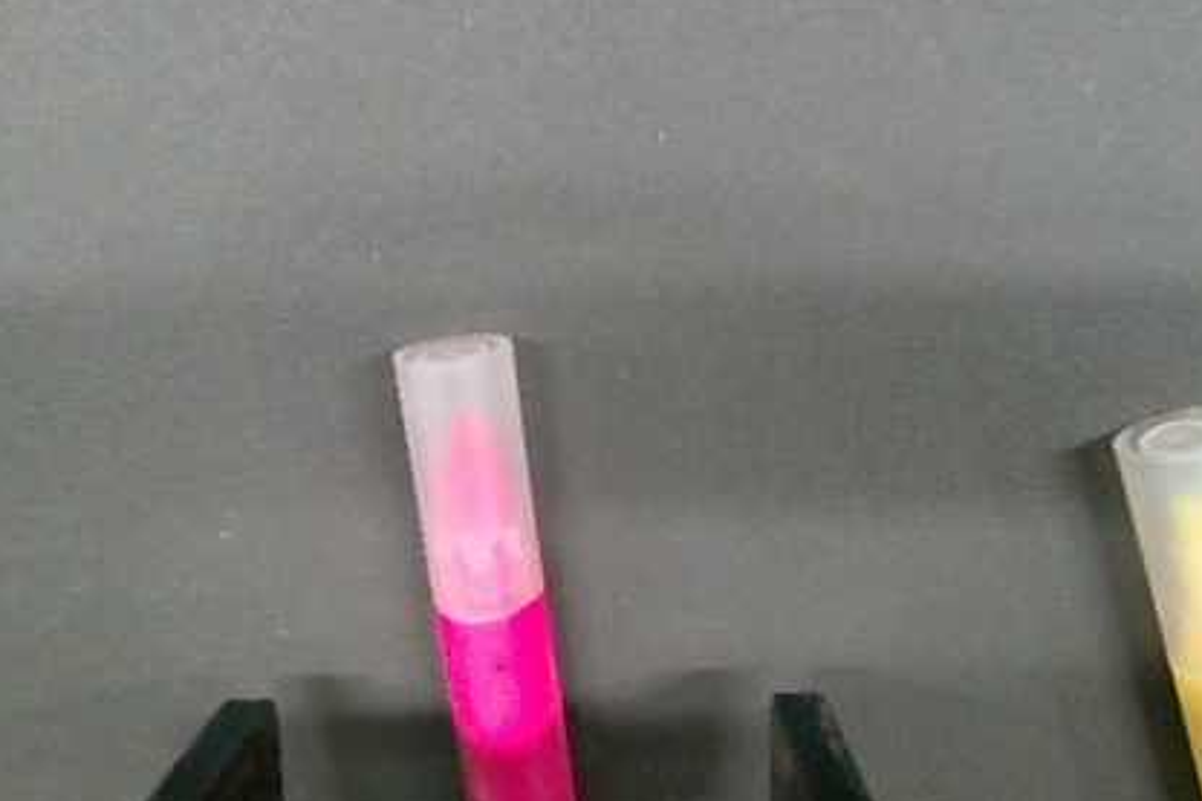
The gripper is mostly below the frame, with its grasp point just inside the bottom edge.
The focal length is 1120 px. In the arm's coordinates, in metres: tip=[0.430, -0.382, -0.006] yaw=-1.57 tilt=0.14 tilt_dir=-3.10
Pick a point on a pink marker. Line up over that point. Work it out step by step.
Pink marker: pixel (498, 704)
Where the gripper would land: (528, 791)
Gap right in the image: about -0.002 m
Gap up in the image: about 0.020 m
Image right, in the arm's axes = (cos(yaw), sin(yaw)) = (cos(-1.57), sin(-1.57)) = (0.001, -1.000)
Image up, in the arm's axes = (-sin(yaw), cos(yaw)) = (1.000, 0.001)
Move = gap right * image right + gap up * image up = -0.002 * (0.001, -1.000) + 0.020 * (1.000, 0.001) = (0.020, 0.002) m
Goal = tip + move = (0.430, -0.382) + (0.020, 0.002) = (0.450, -0.380) m
Length of the move = sqrt(0.020^2 + 0.002^2) = 0.02010 m
Lined up to begin with (within 0.02 m)? 0.02010 >= 0.02, so no
